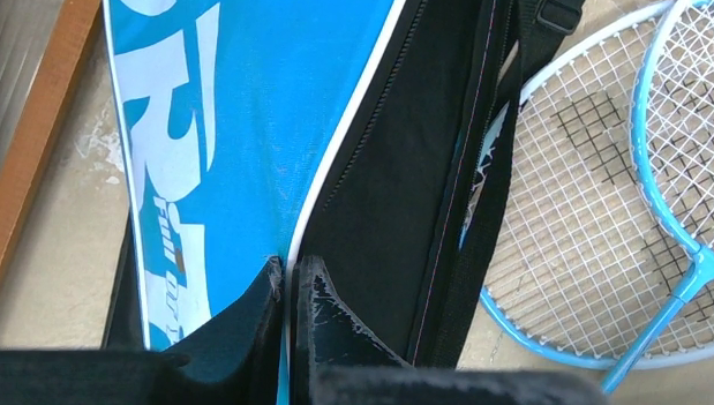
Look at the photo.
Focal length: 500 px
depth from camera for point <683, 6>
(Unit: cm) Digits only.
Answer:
27
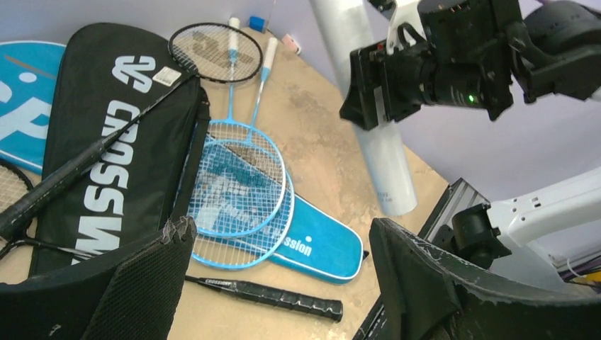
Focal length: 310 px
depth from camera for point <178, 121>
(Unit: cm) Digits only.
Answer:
53
